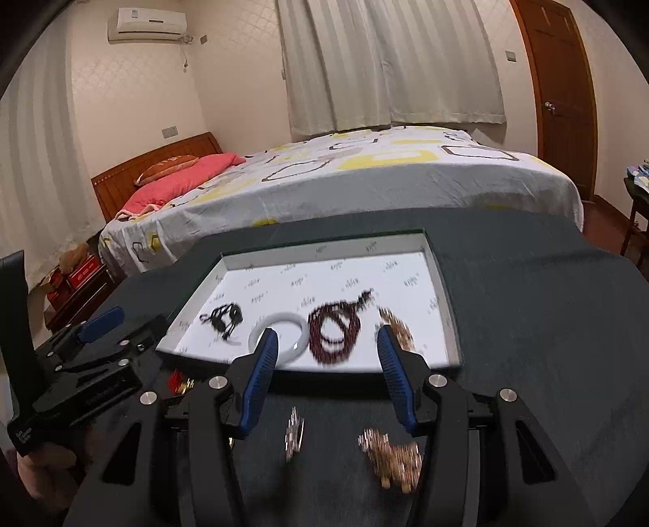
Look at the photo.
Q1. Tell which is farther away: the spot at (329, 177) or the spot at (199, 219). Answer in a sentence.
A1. Comparing the spot at (199, 219) and the spot at (329, 177), the more distant object is the spot at (199, 219).

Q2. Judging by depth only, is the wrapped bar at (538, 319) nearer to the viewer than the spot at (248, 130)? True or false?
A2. I don't see the wrapped bar anywhere in the frame.

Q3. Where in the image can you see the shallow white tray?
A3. (446, 324)

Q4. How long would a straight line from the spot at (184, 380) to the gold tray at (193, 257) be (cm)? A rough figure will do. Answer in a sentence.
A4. This image doesn't seem to have a gold tray in it.

